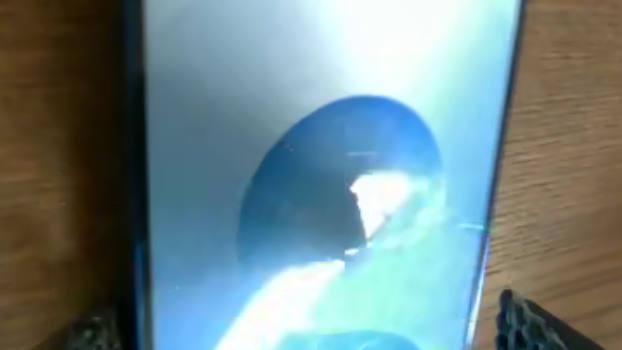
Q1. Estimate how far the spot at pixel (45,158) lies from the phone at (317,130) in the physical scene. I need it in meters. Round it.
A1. 0.04 m

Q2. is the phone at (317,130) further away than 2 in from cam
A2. yes

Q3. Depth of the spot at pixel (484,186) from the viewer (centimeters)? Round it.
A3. 10 cm

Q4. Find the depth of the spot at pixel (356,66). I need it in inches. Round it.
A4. 3 in

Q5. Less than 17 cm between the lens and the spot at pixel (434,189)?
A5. yes

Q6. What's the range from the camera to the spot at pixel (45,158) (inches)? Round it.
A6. 3 in

